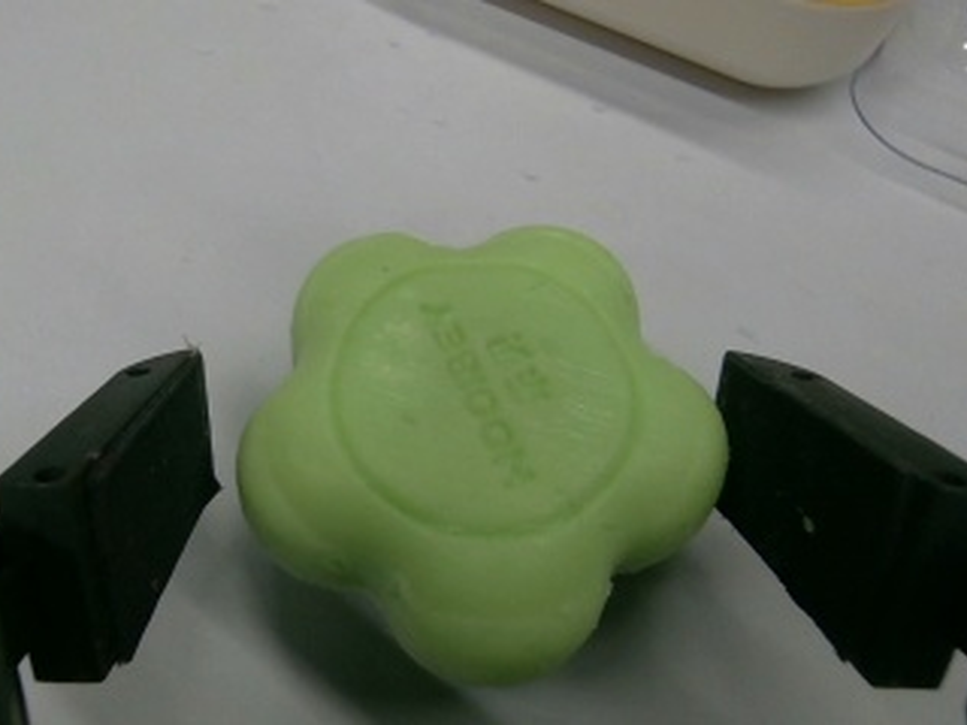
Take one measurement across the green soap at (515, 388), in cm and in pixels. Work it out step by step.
Real span ≈ 5.4 cm
Opposite edges: (313, 585), (627, 280)
Span in the image = √((627 − 313)² + (585 − 280)²) = 438 px
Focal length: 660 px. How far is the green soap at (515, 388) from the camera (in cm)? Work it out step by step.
Depth = focal length × real span ÷ span in the image = 660 × 5.4 ÷ 438 = 8.1 cm
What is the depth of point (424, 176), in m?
0.145
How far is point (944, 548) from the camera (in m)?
0.062
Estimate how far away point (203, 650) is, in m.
0.102
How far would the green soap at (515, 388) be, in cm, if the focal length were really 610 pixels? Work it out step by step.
Depth = focal length × real span ÷ span in the image = 610 × 5.4 ÷ 438 = 7.5 cm
